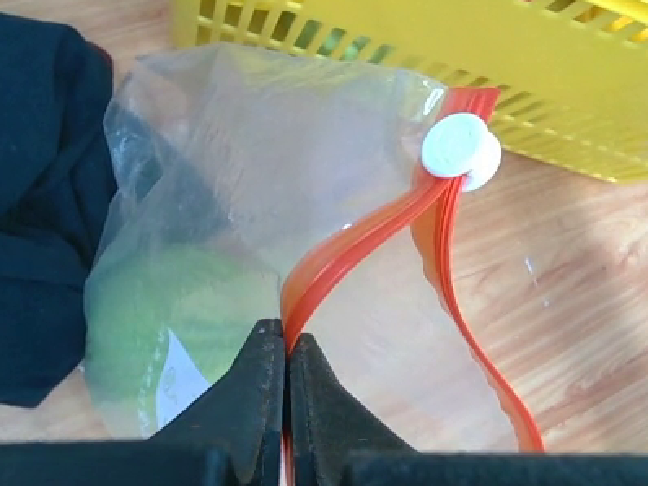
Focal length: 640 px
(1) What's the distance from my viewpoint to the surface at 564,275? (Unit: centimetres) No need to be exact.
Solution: Around 51 centimetres.
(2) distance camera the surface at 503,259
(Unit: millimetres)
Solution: I'd say 494 millimetres.
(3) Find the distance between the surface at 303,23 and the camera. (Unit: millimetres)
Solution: 351 millimetres, roughly.
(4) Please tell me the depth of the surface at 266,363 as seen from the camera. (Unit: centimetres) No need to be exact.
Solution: I'd say 12 centimetres.
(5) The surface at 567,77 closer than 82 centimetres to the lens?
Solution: Yes
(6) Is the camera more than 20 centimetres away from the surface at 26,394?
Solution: Yes
